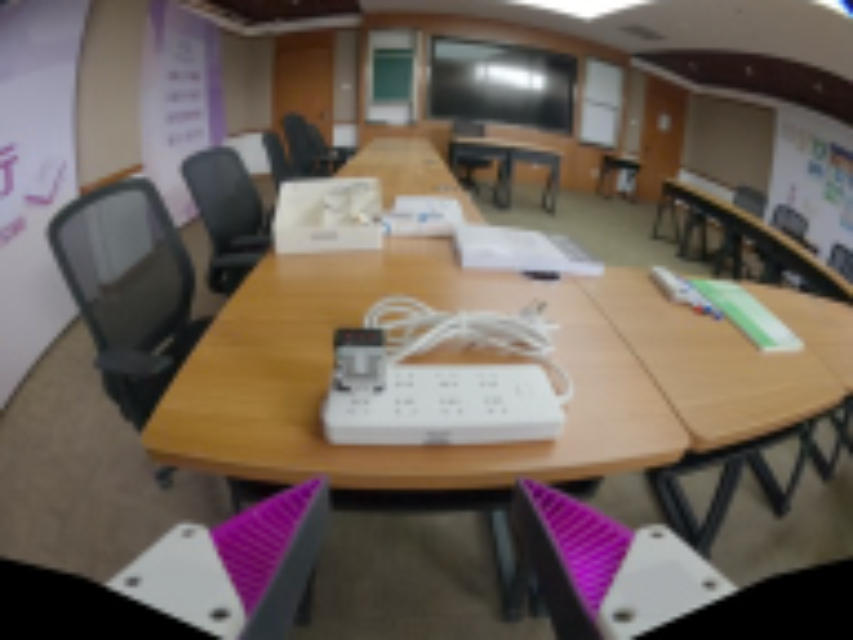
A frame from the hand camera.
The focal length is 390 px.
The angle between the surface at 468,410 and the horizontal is 1°.
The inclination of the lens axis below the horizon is 30°.
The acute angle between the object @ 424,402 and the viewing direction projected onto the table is 85°.
